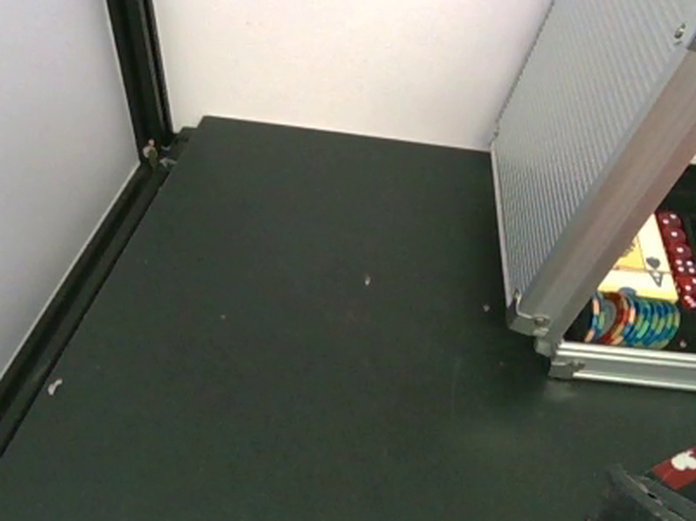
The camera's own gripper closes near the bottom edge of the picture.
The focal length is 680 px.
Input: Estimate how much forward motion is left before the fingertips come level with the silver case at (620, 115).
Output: around 25.1cm
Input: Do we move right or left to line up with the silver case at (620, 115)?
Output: right
